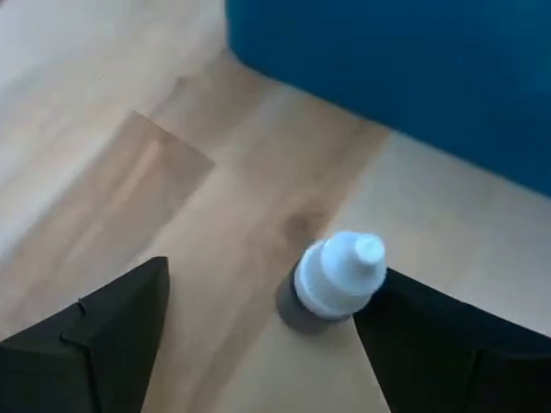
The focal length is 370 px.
The small white-capped bottle — how wide is it in reality?

About 21 mm.

